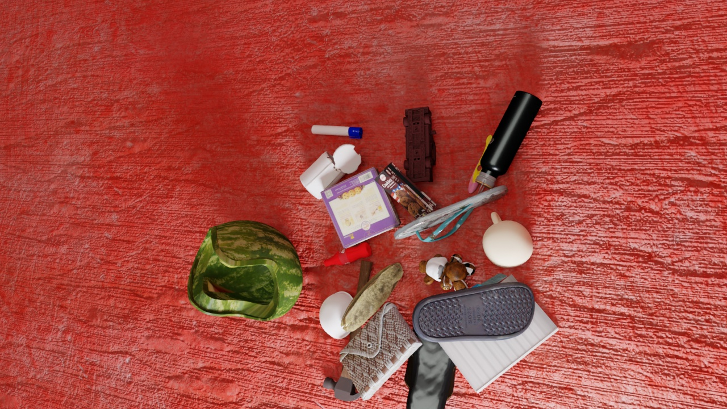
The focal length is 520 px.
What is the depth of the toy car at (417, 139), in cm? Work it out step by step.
Opposite edges: (418, 107), (419, 181)
Actual size across the line of sight ≈ 17.0 cm
Size in pixels = √((419 − 418)² + (181 − 107)²) = 74 px
Depth = focal length × actual size ÷ size in pixels = 520 × 17.0 ÷ 74 = 119.5 cm
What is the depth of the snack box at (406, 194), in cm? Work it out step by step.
Opposite edges: (382, 170), (428, 213)
Actual size across the line of sight ≈ 14.1 cm
Size in pixels = √((428 − 382)² + (213 − 170)²) = 63 px
Depth = focal length × actual size ÷ size in pixels = 520 × 14.1 ÷ 63 = 116.4 cm
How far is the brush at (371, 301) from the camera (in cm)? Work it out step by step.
Opposite edges: (341, 327), (402, 267)
Actual size across the line of sight ≈ 19.1 cm
Size in pixels = √((402 − 341)² + (327 − 267)²) = 86 px
Depth = focal length × actual size ÷ size in pixels = 520 × 19.1 ÷ 86 = 115.5 cm
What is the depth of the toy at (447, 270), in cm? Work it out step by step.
Opposite edges: (419, 270), (475, 269)
Actual size across the line of sight ≈ 12.1 cm
Size in pixels = √((475 − 419)² + (270 − 269)²) = 56 px
Depth = focal length × actual size ÷ size in pixels = 520 × 12.1 ÷ 56 = 112.4 cm
